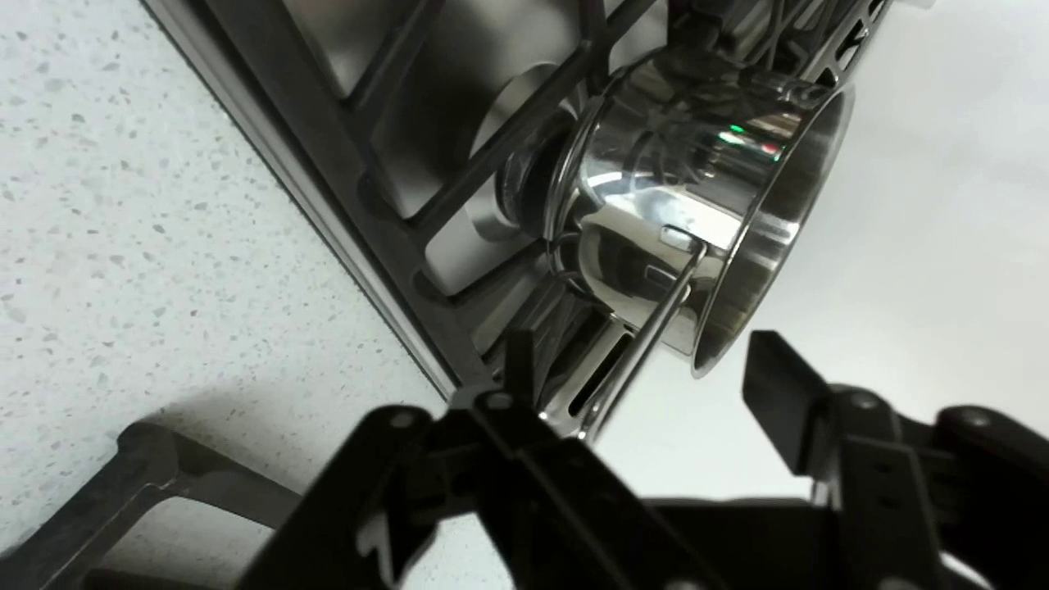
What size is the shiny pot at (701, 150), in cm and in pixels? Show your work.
True size: about 14.9 cm
Opposite edges: (615, 316), (746, 67)
Size in the image = sqrt((746 - 615)^2 + (316 - 67)^2) = 281 px
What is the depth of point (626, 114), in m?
0.311
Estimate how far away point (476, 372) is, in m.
0.354
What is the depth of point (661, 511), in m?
0.096
